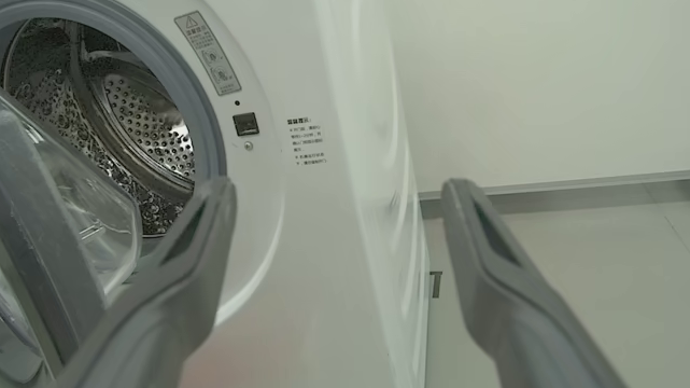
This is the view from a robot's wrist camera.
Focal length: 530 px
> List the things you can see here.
A white washing machine with an open door and metal drum, two grey gripper fingers, a pale wall and a light floor.
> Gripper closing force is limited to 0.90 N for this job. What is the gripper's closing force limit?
0.90 N
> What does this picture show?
A gripper's two grey fingers reach out in front of a white front-loading washing machine with its round door open, next to a plain pale wall.
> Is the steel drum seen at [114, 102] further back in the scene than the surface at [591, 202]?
nope
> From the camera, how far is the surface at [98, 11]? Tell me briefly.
Looks like 462 mm.
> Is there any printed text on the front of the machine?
Yes, there is.
